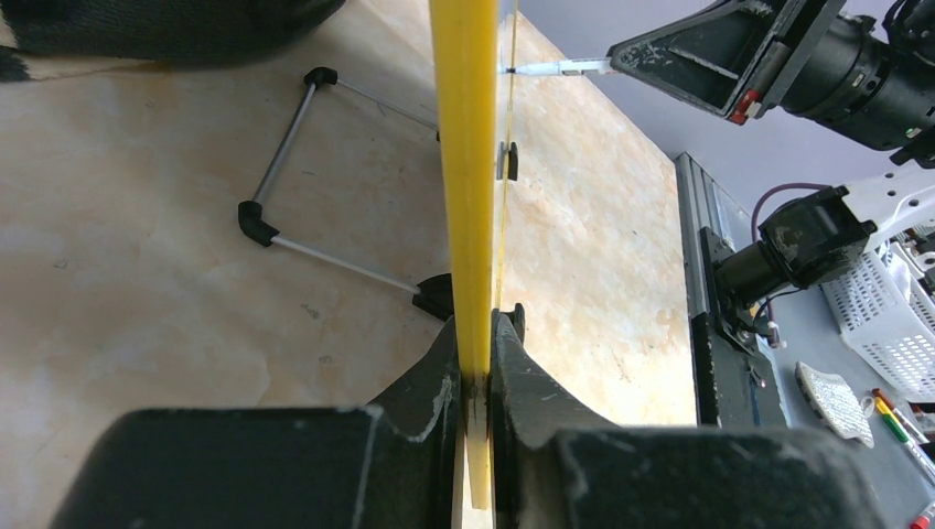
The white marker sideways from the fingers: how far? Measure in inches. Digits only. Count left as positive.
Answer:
-2.6
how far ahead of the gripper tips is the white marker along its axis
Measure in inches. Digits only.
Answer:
8.7
